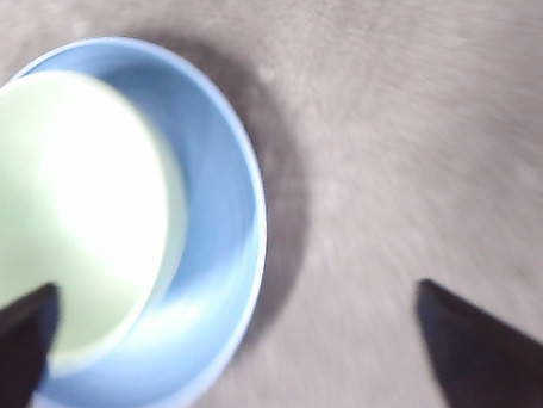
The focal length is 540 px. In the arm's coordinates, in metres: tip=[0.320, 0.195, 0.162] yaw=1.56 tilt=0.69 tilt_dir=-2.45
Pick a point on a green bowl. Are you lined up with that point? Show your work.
Green bowl: at (60, 185)
Where the gripper would land, going straight down: (378, 273)
Gap right in the image ≈ -0.167 m
Gap up in the image ≈ 0.043 m
Image right, in the arm's axes = (cos(yaw), sin(yaw)) = (cos(1.56), sin(1.56)) = (0.011, 1.000)
Image up, in the arm's axes = (-sin(yaw), cos(yaw)) = (-1.000, 0.011)
Move = gap right * image right + gap up * image up = -0.167 * (0.011, 1.000) + 0.043 * (-1.000, 0.011) = (-0.045, -0.167) m
Goal = tip + move = (0.320, 0.195) + (-0.045, -0.167) = (0.275, 0.028) m
Distance to move = sqrt((-0.045)^2 + (-0.167)^2) = 0.173 m
Lined up (within 0.02 m)? 0.173 >= 0.02, so no
